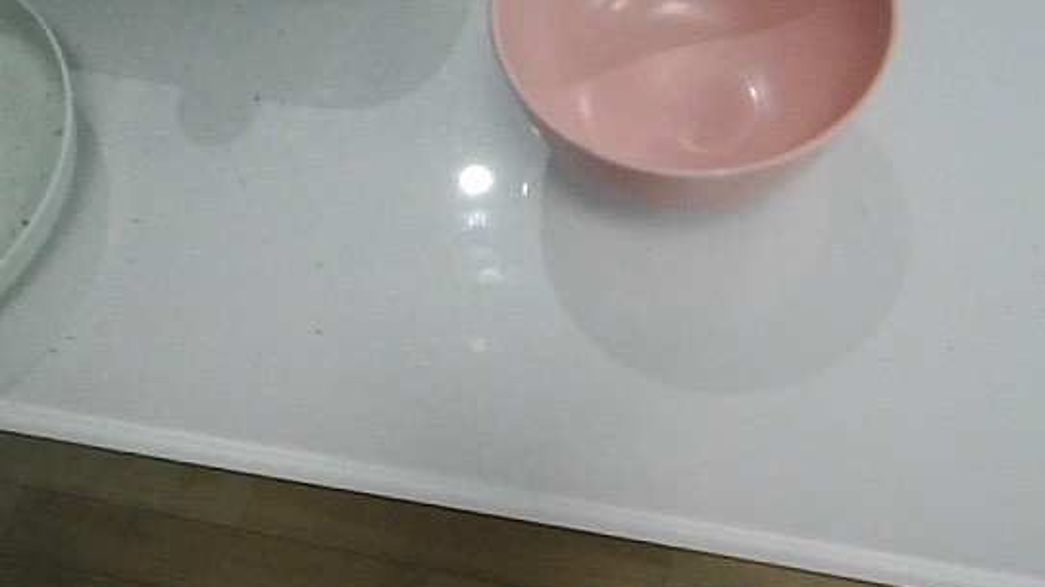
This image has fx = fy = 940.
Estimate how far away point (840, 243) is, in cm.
35.0
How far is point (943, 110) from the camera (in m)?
0.368
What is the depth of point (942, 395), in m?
0.328
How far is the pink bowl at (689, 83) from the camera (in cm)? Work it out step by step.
Actual size ≈ 12.4 cm
Opposite edges: (514, 86), (872, 86)
Size in pixels = 872 - 514 = 358 px
Distance from the camera = focal length * actual size / size in pixels = 940 * 12.4 / 358 = 32.6 cm
